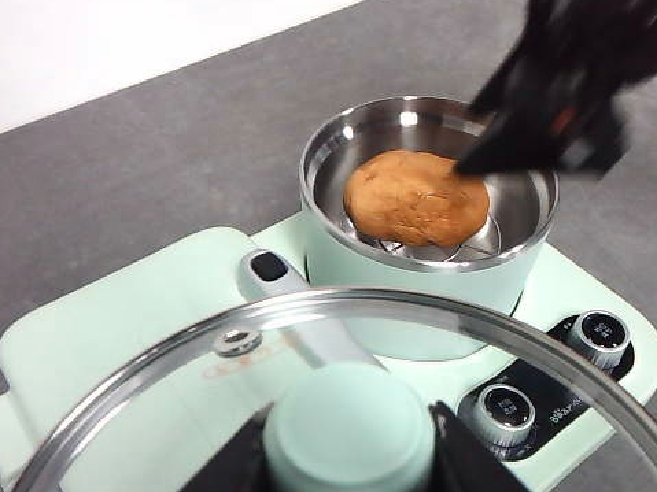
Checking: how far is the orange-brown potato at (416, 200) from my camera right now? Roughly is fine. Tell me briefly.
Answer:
15 inches.
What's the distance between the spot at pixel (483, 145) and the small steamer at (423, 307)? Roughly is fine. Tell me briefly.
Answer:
It comes to 8 inches.
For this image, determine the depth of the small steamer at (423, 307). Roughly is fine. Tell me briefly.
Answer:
It's 7 inches away.
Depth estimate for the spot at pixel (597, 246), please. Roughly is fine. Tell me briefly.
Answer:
Close to 21 inches.
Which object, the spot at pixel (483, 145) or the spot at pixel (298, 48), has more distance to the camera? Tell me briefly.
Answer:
That's the spot at pixel (298, 48).
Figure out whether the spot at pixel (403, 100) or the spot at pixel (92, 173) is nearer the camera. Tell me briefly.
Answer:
The spot at pixel (403, 100), I think.
